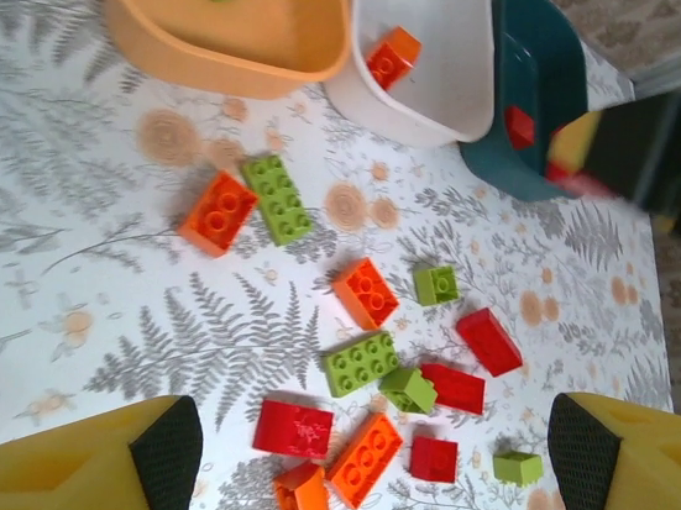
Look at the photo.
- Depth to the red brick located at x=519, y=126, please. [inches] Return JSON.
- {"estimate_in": 20.2}
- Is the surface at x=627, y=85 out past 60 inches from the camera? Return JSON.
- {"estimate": false}
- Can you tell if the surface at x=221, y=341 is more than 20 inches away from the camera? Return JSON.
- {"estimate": false}
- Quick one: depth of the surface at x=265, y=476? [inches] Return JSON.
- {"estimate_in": 12.8}
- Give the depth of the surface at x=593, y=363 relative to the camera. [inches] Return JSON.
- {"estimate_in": 22.8}
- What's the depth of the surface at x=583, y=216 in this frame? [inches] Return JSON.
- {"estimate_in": 24.8}
